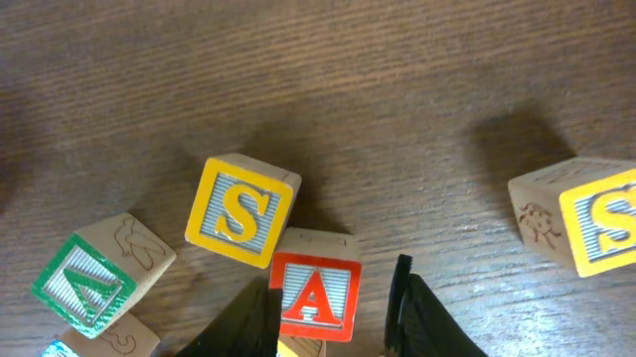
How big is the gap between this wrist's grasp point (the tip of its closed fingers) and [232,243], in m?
0.034

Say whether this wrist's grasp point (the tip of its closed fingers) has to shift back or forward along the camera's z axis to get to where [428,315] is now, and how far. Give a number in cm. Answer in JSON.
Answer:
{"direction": "back", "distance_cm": 2.6}

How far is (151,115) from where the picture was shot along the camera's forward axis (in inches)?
5.41

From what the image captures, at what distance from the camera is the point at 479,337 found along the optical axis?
14.2 cm

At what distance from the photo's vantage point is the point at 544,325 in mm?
140

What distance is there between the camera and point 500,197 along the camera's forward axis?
0.134 meters

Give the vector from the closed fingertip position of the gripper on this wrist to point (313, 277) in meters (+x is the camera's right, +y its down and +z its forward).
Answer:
(0.000, -0.001, 0.015)

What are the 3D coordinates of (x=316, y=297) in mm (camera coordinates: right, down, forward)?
(0, 41, 111)

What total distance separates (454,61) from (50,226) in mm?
191

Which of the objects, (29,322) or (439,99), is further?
(29,322)

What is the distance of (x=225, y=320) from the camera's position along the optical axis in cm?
6.4

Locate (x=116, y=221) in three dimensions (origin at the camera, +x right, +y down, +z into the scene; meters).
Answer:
(-0.082, 0.018, 0.132)

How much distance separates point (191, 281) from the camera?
145 mm

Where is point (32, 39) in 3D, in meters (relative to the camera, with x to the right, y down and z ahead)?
(-0.121, -0.059, 0.136)

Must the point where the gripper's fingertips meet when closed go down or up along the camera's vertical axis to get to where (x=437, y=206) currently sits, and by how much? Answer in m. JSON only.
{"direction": "up", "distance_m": 0.022}

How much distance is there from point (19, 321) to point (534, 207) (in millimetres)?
231

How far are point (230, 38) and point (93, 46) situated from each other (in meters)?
0.059

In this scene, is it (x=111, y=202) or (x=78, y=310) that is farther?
(x=111, y=202)

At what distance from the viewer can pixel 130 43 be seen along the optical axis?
134 millimetres

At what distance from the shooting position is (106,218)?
0.471 ft

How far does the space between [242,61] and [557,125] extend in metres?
0.131

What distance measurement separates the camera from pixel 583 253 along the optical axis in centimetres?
10.4

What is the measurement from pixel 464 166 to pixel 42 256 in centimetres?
19.3

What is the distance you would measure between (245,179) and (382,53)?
75 mm
